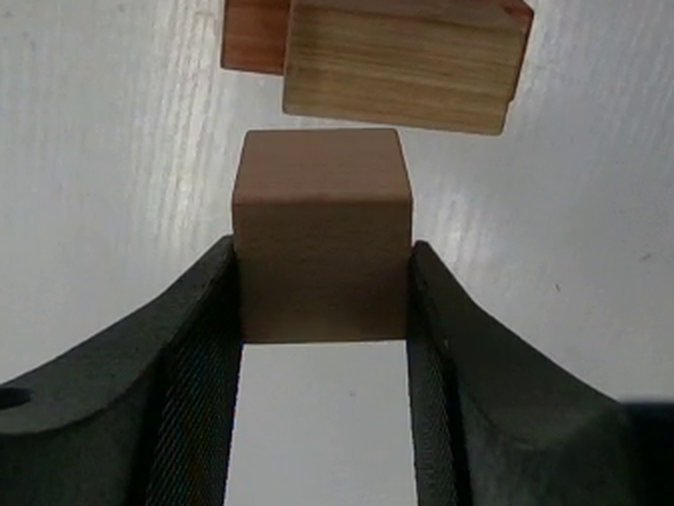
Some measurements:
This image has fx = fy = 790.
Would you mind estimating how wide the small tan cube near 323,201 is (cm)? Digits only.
3.0
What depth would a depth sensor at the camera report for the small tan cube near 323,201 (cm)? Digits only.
12.9
